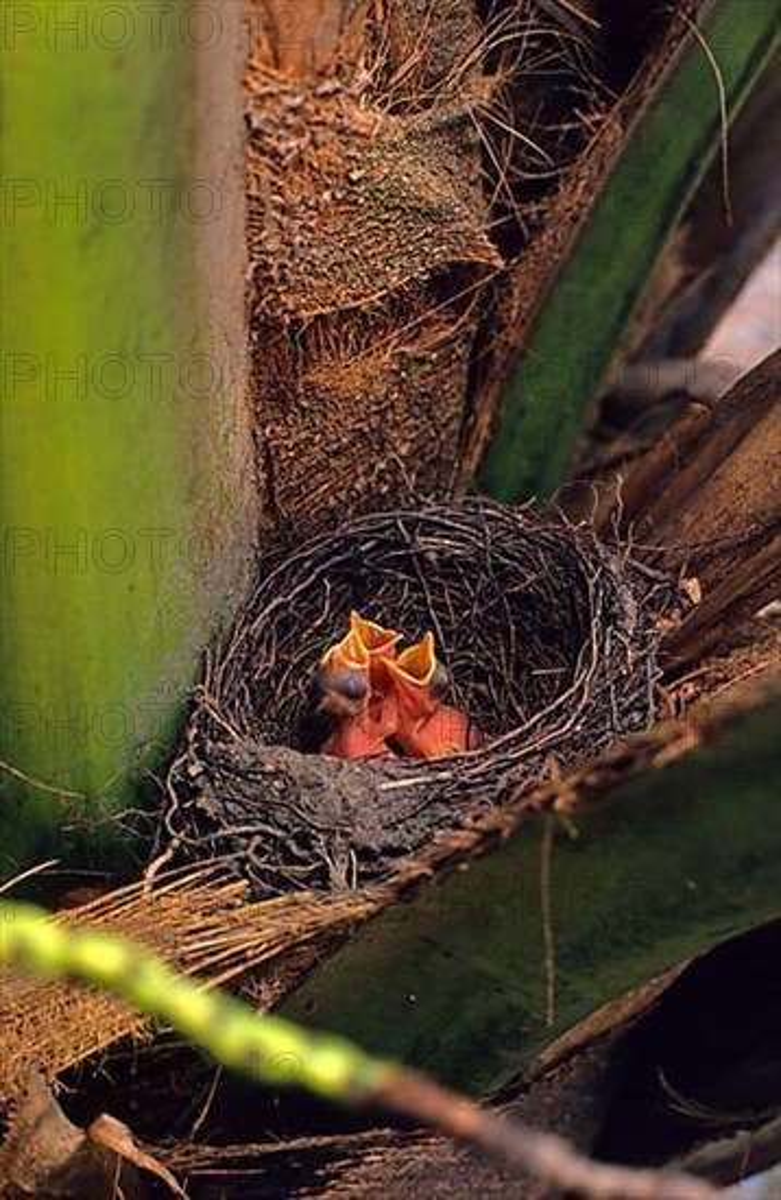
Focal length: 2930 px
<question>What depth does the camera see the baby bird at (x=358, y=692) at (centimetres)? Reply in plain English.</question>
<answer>Measured from the camera, the baby bird at (x=358, y=692) is 77.6 centimetres away.</answer>
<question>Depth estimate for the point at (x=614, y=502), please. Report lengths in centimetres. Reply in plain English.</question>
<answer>Seen from the camera, the point at (x=614, y=502) lies at a depth of 77.8 centimetres.</answer>
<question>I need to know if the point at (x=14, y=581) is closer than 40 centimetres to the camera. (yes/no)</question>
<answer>no</answer>
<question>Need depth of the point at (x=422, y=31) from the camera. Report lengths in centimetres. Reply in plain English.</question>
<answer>Along the camera's viewing axis, the point at (x=422, y=31) is 68.4 centimetres out.</answer>
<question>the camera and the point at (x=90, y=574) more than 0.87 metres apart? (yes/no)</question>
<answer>no</answer>
